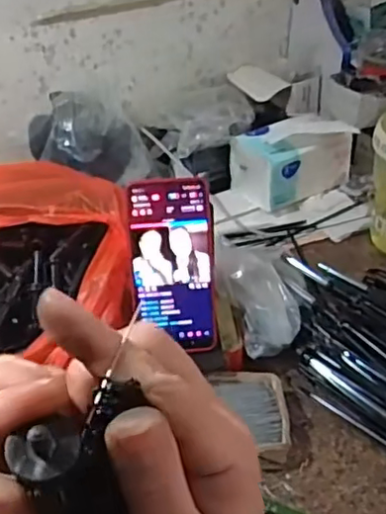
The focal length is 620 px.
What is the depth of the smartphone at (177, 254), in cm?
57.9
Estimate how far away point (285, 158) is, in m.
0.80
